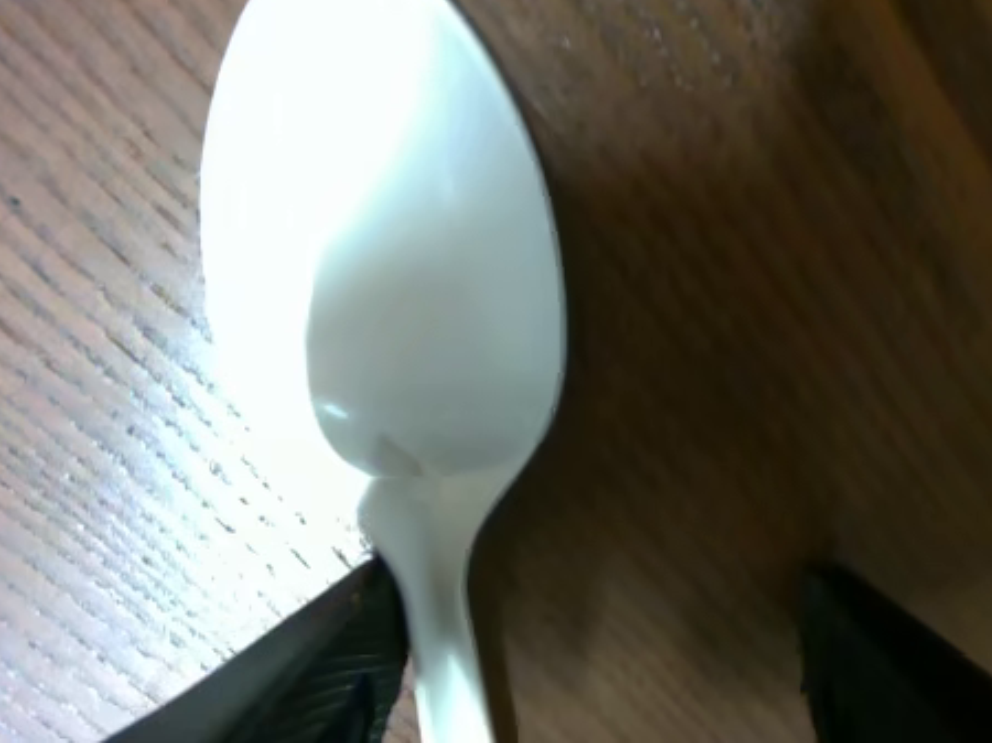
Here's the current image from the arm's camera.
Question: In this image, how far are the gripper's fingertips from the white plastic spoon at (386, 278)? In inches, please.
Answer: 1.9 inches

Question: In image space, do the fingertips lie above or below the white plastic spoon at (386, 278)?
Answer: below

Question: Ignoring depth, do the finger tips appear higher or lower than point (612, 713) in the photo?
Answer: higher

